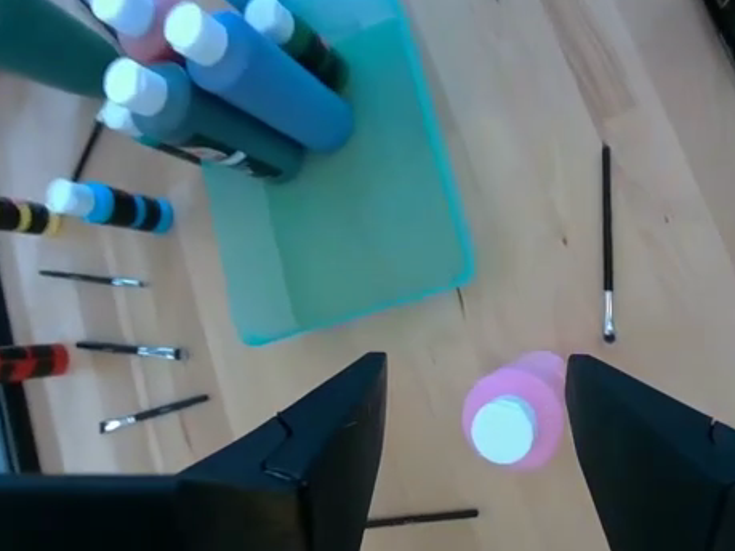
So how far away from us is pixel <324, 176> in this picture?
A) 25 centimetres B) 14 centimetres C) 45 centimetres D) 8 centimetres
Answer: C
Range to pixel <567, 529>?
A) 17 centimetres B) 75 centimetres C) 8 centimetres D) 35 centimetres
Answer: D
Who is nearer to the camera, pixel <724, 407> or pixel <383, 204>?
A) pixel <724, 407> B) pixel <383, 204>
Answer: A
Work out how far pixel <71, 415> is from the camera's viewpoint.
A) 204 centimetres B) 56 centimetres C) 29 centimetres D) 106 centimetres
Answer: B
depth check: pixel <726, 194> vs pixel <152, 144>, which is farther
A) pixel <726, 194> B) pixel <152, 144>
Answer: B
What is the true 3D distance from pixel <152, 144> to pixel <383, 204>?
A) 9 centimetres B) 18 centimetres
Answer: B
